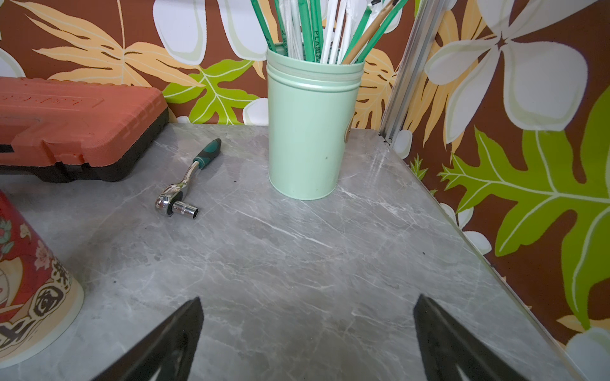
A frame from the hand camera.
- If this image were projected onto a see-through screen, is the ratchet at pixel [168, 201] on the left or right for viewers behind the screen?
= right
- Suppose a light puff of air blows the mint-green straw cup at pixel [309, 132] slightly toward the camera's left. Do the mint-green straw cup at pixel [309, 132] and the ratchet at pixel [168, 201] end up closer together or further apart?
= closer together
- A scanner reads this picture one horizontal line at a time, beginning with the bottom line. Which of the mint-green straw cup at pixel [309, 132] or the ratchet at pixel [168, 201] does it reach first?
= the ratchet
